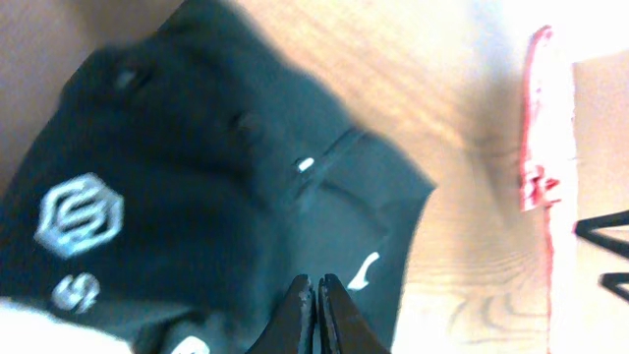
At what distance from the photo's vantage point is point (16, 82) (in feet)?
0.439

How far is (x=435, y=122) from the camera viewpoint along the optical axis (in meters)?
0.351

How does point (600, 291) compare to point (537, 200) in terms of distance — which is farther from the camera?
point (600, 291)

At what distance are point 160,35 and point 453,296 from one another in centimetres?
37.4

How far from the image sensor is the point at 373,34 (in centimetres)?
28.8

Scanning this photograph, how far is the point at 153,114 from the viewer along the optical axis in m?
0.141

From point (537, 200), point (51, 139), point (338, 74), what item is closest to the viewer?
point (51, 139)

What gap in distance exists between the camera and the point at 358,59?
0.273m

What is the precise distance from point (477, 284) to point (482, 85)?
264 millimetres

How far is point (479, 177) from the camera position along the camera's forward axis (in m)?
0.416

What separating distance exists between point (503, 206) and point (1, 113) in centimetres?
52.9

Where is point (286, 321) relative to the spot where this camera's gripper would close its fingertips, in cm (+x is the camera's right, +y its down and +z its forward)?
(-0.5, -0.4, -2.9)

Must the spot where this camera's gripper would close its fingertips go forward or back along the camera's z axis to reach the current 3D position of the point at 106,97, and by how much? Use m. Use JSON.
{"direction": "forward", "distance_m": 0.040}

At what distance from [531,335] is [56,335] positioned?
642mm

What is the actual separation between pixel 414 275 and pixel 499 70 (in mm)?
351

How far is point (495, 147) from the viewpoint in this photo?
1.489 ft

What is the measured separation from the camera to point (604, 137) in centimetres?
72.6

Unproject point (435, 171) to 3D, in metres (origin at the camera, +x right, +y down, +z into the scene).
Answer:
(0.130, -0.007, 0.348)

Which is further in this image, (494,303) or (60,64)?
(494,303)

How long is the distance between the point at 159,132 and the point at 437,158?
0.959ft

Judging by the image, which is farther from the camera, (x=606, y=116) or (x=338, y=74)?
(x=606, y=116)

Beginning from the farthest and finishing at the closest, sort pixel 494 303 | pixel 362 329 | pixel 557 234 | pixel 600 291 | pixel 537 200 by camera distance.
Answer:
pixel 600 291, pixel 557 234, pixel 537 200, pixel 494 303, pixel 362 329

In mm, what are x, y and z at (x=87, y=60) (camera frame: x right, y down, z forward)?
(-103, -53, 143)

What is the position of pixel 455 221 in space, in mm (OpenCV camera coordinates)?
(162, 51, 371)

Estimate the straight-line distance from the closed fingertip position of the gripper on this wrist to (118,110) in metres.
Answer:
0.112

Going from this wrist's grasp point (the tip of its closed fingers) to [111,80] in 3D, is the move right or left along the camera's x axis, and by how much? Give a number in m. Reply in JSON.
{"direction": "left", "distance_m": 0.088}

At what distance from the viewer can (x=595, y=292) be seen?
2.254 feet
